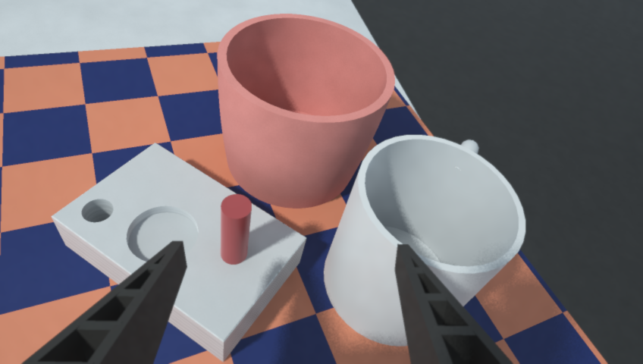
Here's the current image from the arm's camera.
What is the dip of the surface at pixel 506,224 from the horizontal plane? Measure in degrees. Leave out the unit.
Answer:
90
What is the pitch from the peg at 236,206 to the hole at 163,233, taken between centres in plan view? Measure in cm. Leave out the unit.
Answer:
3.6
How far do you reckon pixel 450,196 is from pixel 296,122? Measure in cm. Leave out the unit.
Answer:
9.2
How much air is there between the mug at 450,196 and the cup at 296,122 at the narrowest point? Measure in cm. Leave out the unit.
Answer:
1.9
